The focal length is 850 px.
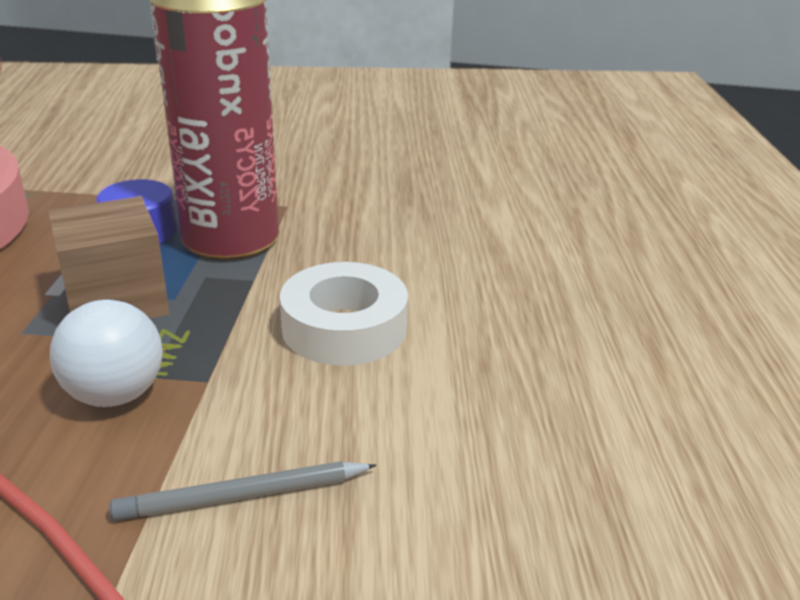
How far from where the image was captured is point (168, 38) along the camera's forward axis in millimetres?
388

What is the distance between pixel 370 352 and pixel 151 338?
9.4cm

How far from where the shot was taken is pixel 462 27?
10.809ft

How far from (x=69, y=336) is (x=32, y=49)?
11.409 ft

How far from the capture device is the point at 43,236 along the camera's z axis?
0.467 m

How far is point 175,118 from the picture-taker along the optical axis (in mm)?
410

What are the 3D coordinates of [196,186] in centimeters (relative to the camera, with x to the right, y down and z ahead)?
(-10.2, -5.7, 42.4)

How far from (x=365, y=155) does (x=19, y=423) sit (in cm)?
30.7

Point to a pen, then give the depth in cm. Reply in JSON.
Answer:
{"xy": [233, 489], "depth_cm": 30.1}

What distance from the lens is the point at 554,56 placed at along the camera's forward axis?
3.287 meters

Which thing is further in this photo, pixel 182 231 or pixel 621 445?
pixel 182 231

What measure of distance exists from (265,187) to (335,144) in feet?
0.531

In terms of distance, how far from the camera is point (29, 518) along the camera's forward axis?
291 mm

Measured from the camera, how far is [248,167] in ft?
1.387

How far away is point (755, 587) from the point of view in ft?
0.915

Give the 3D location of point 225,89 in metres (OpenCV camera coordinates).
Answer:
(-0.082, -0.099, 0.397)

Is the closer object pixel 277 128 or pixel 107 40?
pixel 277 128

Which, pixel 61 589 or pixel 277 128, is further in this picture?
pixel 277 128
